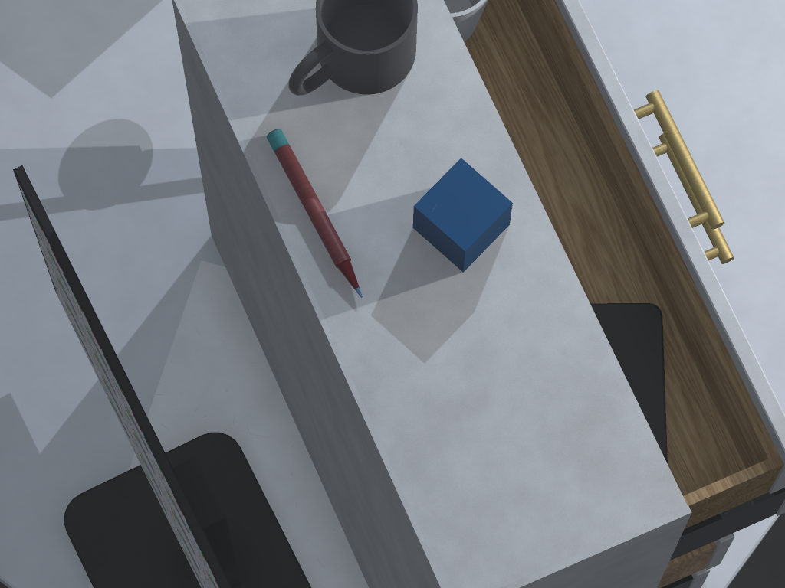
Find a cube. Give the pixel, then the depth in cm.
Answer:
(462, 214), 207.0 cm

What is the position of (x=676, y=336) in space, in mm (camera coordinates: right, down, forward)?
(210, 31, 2209)

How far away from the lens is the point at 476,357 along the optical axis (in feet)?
6.86

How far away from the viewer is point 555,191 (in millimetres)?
2242

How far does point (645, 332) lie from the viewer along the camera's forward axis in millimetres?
2202

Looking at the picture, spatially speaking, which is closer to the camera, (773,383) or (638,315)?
(638,315)

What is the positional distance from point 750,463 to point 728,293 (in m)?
0.55

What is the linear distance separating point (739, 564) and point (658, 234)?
1.862ft

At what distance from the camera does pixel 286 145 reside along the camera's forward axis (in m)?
2.12

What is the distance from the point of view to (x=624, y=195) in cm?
220.1

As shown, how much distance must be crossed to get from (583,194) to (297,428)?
51.4 cm

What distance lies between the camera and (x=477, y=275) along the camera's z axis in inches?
82.98

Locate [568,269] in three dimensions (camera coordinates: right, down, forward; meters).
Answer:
(0.124, -0.018, 2.110)

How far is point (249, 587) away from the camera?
8.551ft

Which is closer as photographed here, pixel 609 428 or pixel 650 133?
pixel 609 428

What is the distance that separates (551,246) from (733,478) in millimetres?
207

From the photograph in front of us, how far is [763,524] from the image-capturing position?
263.6 centimetres
